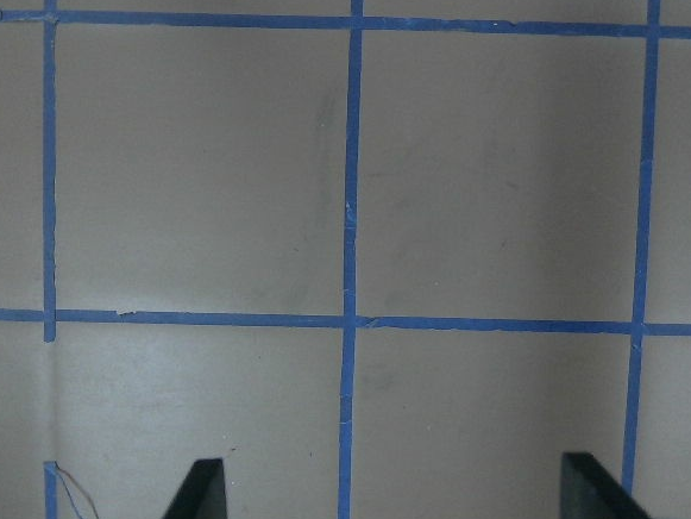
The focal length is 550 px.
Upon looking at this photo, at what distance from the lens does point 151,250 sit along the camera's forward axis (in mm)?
452

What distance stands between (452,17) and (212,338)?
0.323 m

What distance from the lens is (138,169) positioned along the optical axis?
448mm

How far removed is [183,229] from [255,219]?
58 millimetres

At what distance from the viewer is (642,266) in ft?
1.481

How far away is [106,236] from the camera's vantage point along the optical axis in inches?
17.77

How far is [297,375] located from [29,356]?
22.3cm

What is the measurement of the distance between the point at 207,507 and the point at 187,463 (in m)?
0.367

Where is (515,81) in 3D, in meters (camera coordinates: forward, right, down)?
(0.444, 0.136, -0.142)

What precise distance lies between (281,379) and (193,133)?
212mm

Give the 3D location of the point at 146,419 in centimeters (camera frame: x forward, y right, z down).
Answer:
(46.0, -16.5, 13.3)

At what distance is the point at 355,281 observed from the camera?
453 mm

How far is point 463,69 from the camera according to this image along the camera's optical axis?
0.443 meters

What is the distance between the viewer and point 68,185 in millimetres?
449

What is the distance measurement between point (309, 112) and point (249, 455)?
0.941 ft

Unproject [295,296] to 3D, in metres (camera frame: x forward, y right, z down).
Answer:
(0.454, -0.041, 0.031)

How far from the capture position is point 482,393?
458 millimetres

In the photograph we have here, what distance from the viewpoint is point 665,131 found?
0.445 m
